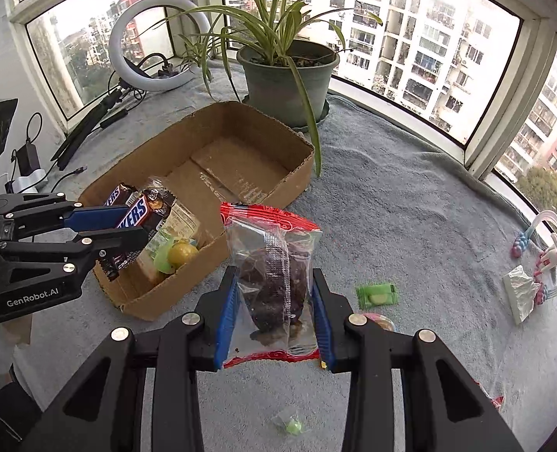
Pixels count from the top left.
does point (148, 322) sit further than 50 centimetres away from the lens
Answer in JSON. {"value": false}
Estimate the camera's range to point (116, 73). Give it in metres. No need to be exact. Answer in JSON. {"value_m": 0.34}
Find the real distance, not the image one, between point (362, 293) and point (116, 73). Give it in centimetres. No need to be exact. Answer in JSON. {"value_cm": 59}
